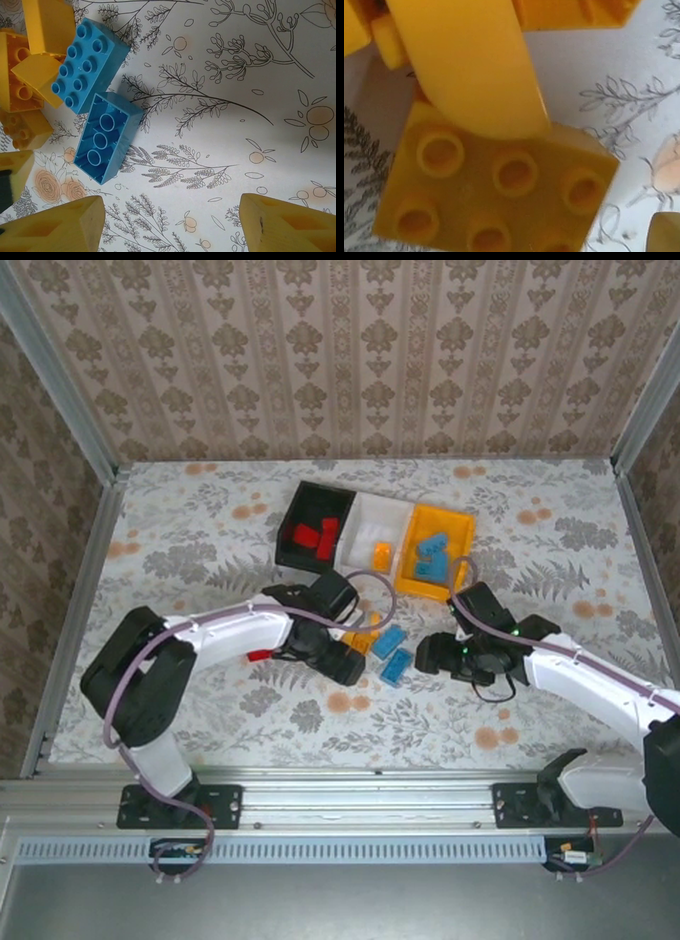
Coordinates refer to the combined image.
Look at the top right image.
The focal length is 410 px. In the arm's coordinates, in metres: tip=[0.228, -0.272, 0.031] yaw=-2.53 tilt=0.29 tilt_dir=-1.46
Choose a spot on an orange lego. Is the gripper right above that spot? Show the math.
Orange lego: at (497, 193)
Going straight down, the gripper lands at: (482, 233)
Error right in the picture ≈ 0.003 m
Error up in the picture ≈ 0.013 m
Picture right, in the arm's axes = (cos(yaw), sin(yaw)) = (cos(-2.53), sin(-2.53)) = (-0.819, -0.574)
Picture up, in the arm's axes = (-sin(yaw), cos(yaw)) = (0.574, -0.819)
Move = error right × picture right + error up × picture up = 0.003 × (-0.819, -0.574) + 0.013 × (0.574, -0.819) = (0.005, -0.012) m
New position = tip + move = (0.228, -0.272) + (0.005, -0.012) = (0.233, -0.284) m
Length of the move = √(0.005² + (-0.012)²) = 0.013 m
Lined up (within 0.02 m)? 0.013 < 0.02, so yes
